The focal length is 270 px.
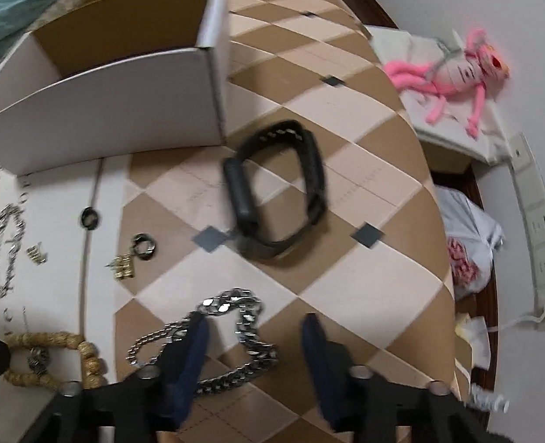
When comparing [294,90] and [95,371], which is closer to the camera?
[95,371]

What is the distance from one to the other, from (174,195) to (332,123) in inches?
4.12

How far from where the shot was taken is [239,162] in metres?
0.115

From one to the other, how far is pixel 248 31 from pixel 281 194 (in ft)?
0.551

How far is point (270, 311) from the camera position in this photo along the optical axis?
0.121 m

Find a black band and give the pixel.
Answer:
(278, 204)

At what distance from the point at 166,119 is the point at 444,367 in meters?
0.192

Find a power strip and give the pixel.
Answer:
(540, 234)

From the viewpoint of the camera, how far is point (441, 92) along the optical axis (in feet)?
1.773

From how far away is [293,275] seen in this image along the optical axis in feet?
0.418

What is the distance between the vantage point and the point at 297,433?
0.318ft

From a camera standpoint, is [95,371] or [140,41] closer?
[95,371]

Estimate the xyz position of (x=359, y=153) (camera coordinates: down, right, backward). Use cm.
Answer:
(-4.2, 5.2, -15.3)

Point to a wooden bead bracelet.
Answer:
(50, 359)

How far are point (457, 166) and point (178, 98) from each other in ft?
2.288

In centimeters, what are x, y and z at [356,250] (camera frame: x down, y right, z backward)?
(1.4, 4.3, -13.2)

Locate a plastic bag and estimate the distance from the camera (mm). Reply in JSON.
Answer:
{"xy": [468, 243], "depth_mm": 428}

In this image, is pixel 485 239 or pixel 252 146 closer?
pixel 252 146

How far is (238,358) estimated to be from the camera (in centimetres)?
11.2

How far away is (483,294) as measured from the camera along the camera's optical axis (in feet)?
1.745

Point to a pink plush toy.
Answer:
(457, 72)

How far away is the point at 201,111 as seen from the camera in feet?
0.397

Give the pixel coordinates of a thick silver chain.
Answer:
(247, 327)
